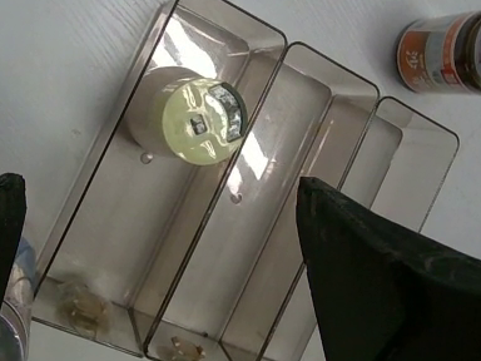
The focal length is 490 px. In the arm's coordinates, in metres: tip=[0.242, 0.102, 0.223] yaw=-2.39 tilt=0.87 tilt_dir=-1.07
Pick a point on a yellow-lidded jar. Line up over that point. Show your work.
Yellow-lidded jar: at (198, 120)
Spot straight below the gripper: (86, 140)
Error right in the picture ≈ 0.047 m
Error up in the picture ≈ 0.016 m
Picture right, in the arm's axes = (cos(yaw), sin(yaw)) = (cos(-2.39), sin(-2.39)) = (-0.731, -0.683)
Picture up, in the arm's axes = (-sin(yaw), cos(yaw)) = (0.683, -0.731)
Move = error right * picture right + error up * picture up = 0.047 * (-0.731, -0.683) + 0.016 * (0.683, -0.731) = (-0.023, -0.044) m
New position = tip + move = (0.242, 0.102) + (-0.023, -0.044) = (0.219, 0.058) m
Length of the move = sqrt((-0.023)^2 + (-0.044)^2) = 0.050 m
Lined up to begin with (within 0.02 m)? 0.050 >= 0.02, so no
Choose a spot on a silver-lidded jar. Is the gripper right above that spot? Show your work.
Silver-lidded jar: at (480, 52)
Spot straight below the gripper: (86, 140)
Error right in the picture ≈ 0.248 m
Error up in the picture ≈ 0.061 m
Picture right, in the arm's axes = (cos(yaw), sin(yaw)) = (cos(-2.39), sin(-2.39)) = (-0.731, -0.683)
Picture up, in the arm's axes = (-sin(yaw), cos(yaw)) = (0.683, -0.731)
Move = error right * picture right + error up * picture up = 0.248 * (-0.731, -0.683) + 0.061 * (0.683, -0.731) = (-0.140, -0.214) m
New position = tip + move = (0.242, 0.102) + (-0.140, -0.214) = (0.102, -0.112) m
Length of the move = sqrt((-0.140)^2 + (-0.214)^2) = 0.256 m
Lined up (within 0.02 m)? 0.256 >= 0.02, so no
